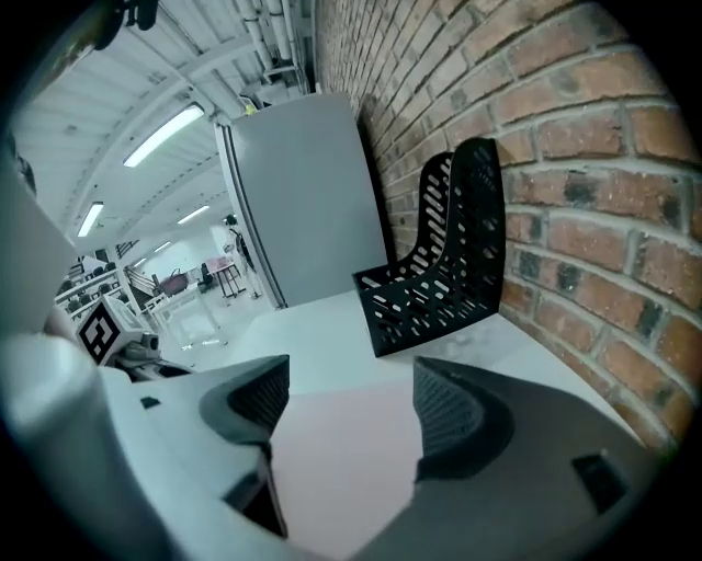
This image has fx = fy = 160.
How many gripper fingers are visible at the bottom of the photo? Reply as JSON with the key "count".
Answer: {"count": 2}
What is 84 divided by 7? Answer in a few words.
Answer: 12
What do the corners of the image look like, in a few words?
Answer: Dark, from the fisheye lens
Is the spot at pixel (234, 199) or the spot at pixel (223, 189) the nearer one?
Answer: The spot at pixel (234, 199) is closest.
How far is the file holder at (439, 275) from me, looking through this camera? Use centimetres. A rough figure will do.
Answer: Depth: 22 centimeters.
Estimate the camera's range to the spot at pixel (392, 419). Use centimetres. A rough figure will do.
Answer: Looks like 17 centimeters.
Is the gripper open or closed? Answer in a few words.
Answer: It is open
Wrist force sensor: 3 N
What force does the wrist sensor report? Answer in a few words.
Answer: 3 N
